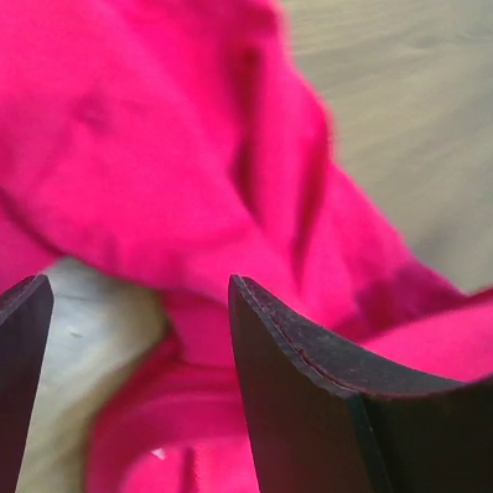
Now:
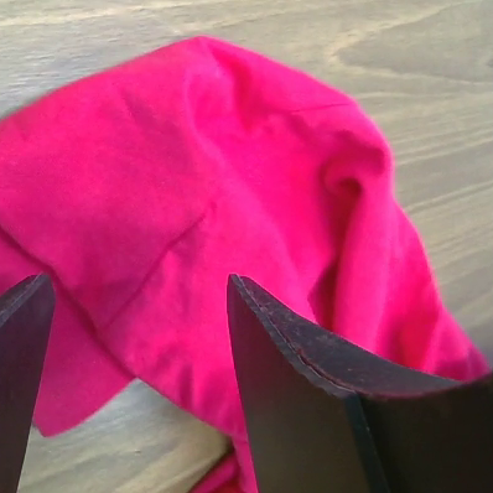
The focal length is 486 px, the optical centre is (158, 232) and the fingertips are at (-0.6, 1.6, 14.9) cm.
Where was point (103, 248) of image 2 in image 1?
[10, 121]
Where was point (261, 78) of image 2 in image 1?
out of view
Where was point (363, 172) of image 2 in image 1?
[259, 40]
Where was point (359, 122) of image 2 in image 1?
out of view
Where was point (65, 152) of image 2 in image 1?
out of view
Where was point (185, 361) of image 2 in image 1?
[110, 233]
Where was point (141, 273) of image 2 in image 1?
[53, 145]
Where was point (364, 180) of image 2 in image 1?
[261, 47]
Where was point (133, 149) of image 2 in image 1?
[28, 14]
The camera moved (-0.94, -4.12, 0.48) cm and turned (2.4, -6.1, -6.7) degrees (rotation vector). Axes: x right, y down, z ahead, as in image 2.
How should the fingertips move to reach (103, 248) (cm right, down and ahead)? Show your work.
In image 1: (10, 121)
Lens distortion: small
Corrected for the turn = (10, 121) rotated by (-2.4, 6.1, 6.7) degrees = (78, 132)
Shift in y = 132 - 248 = -116 px
Pixels from centre = 132 - 232 = -100 px
Depth = (focal length * move down - pixels from centre * move ahead) / shift = (486 * (-4.12) - (-100) * 0.48) / (-116) = (-2002.32 - (-48)) / (-116) = -1954.32 / (-116) = 16.8 cm
Right of the camera = (x - centre x) * depth / focal length = (103 - 158) * 16.8 / 486 = -1.9 cm
Down from the camera = (y - centre y) * depth / focal length = (248 - 232) * 16.8 / 486 = 0.6 cm
Offset = (right, down, depth) - fingertips = (-1.9, 0.6, 16.8) - (-0.6, 1.6, 14.9) = (-1.3, -1.0, 1.9) cm
Would closing now pinch that exact spot? no
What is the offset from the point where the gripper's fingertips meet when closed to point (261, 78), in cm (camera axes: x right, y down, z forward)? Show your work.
In image 1: out of view, so can't triangulate
Depth ≈ 18.0 cm
Right of the camera = (x - centre x) * depth / focal length = (261 - 158) * 18.0 / 486 = 3.8 cm
Down from the camera = (y - centre y) * depth / focal length = (78 - 232) * 18.0 / 486 = -5.7 cm
Offset = (right, down, depth) - fingertips = (3.8, -5.7, 18.0) - (-0.6, 1.6, 14.9) = (4.4, -7.3, 3.1) cm
Would closing now pinch that exact spot? no
